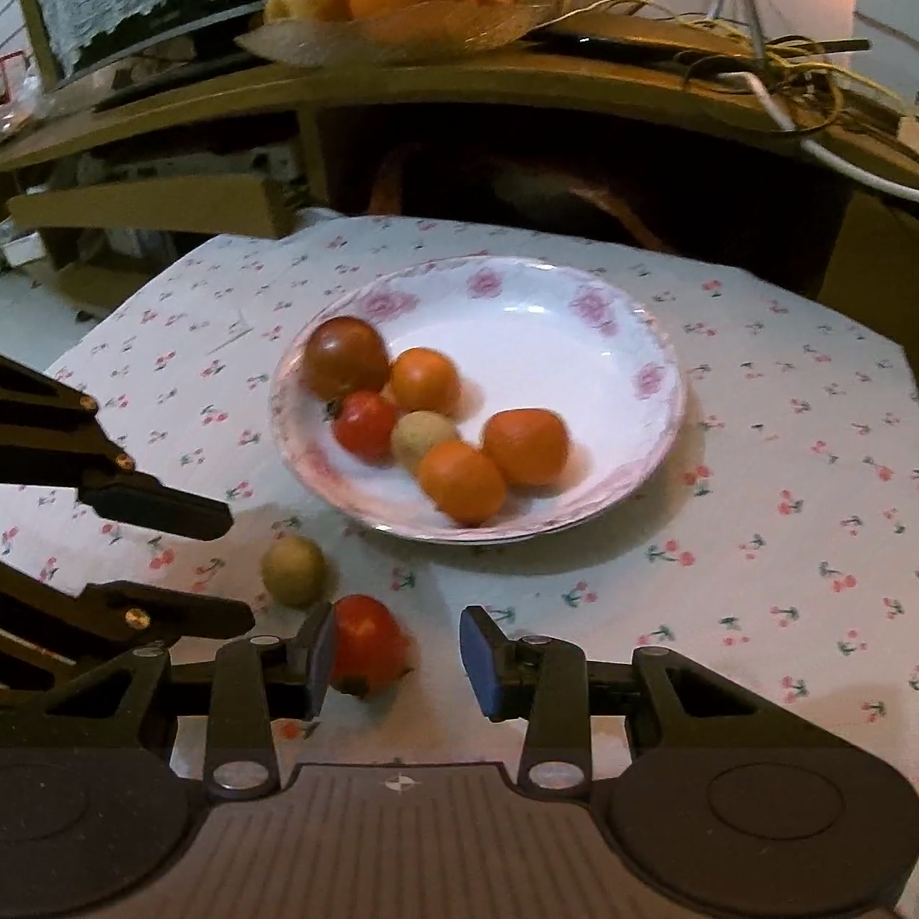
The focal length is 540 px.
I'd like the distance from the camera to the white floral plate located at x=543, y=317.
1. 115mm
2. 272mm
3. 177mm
2. 272mm
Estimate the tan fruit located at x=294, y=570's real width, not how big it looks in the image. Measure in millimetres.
25mm
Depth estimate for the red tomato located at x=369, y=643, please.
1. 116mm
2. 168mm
2. 168mm
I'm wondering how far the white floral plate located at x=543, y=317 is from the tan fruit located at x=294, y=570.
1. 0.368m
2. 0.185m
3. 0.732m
2. 0.185m
